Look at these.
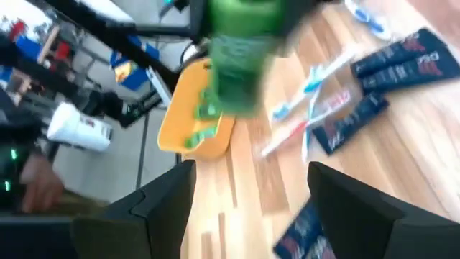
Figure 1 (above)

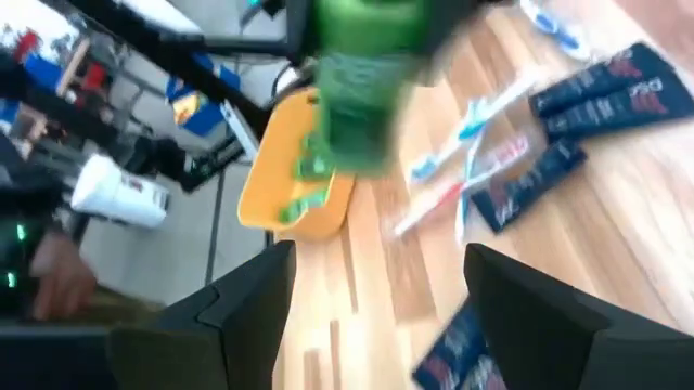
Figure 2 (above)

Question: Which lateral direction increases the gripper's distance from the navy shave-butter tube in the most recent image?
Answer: Left.

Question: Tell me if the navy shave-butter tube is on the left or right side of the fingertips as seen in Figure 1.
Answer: Right.

